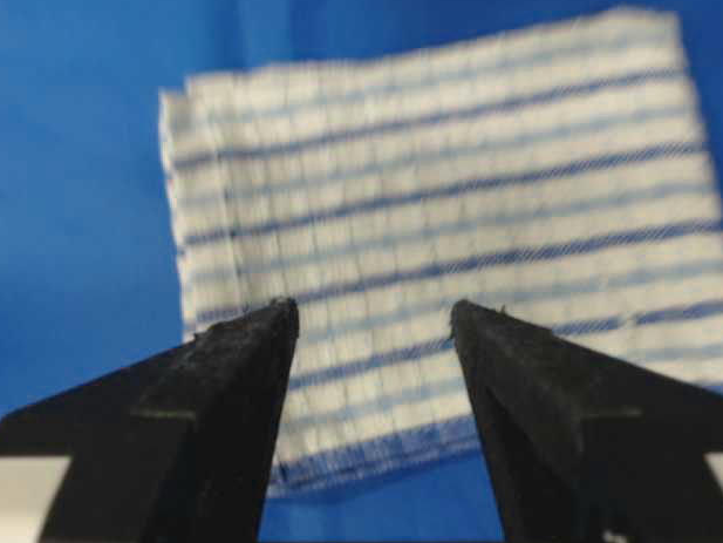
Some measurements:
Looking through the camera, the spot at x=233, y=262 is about twenty-six centimetres away.
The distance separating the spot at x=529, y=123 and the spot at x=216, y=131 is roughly eleven centimetres.
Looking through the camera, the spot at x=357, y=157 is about twenty-seven centimetres away.
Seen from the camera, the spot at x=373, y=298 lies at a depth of twenty-six centimetres.
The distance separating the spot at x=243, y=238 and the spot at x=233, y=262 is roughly one centimetre.
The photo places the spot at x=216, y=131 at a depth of twenty-seven centimetres.
